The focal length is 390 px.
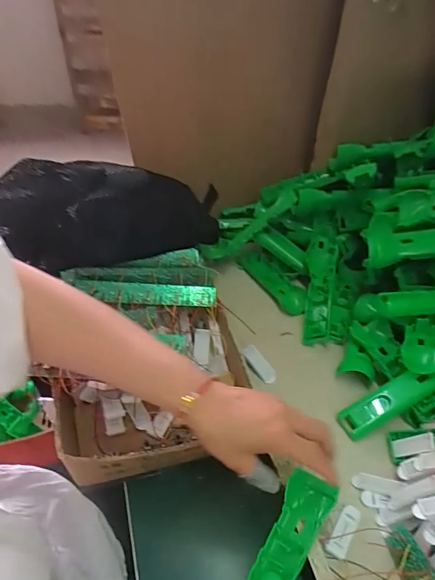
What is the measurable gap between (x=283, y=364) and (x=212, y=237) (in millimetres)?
193

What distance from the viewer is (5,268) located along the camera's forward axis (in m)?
0.277

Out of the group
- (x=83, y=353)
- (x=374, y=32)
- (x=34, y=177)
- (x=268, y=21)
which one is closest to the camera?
(x=83, y=353)

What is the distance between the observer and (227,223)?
72.1 cm

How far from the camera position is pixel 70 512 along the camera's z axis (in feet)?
1.333

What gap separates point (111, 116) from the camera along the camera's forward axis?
1.931 metres

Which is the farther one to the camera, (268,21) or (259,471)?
(268,21)

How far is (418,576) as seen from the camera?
27.6 centimetres

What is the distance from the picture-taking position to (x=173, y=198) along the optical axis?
530mm

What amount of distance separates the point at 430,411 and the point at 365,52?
0.472 meters

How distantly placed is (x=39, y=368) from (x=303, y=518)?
308 millimetres

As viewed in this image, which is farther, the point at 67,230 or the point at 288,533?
the point at 67,230

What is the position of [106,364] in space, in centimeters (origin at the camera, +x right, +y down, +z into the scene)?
(-8.8, 6.7, 31.8)

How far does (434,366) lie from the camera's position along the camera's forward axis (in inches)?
16.45

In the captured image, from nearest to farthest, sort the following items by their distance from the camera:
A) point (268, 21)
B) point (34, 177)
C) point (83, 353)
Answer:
1. point (83, 353)
2. point (34, 177)
3. point (268, 21)

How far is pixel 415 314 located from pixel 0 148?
166.9 cm

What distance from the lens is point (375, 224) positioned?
54.2cm

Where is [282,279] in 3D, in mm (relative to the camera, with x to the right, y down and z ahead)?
(107, -1, 644)

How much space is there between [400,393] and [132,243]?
1.208ft

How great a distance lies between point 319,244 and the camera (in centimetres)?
64.5

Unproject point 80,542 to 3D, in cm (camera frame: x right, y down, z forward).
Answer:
(-15.1, 28.1, 38.2)

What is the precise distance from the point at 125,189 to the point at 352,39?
343 mm

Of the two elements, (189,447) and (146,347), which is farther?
(189,447)
